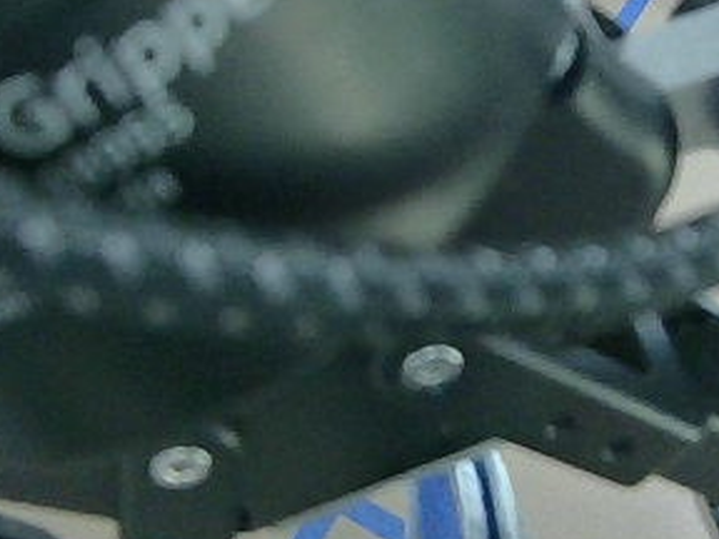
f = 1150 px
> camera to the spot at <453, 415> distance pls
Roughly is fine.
The camera is separated from the spot at <453, 415> by 118 mm.
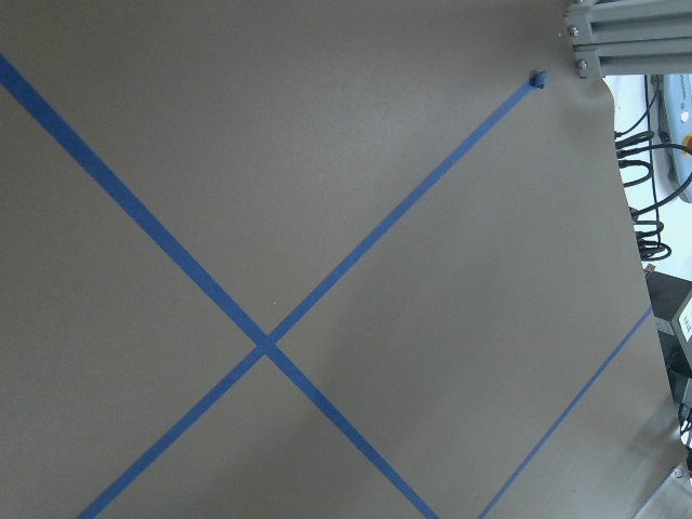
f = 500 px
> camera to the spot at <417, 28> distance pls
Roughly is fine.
The camera is separated from the spot at <417, 28> by 363 mm.
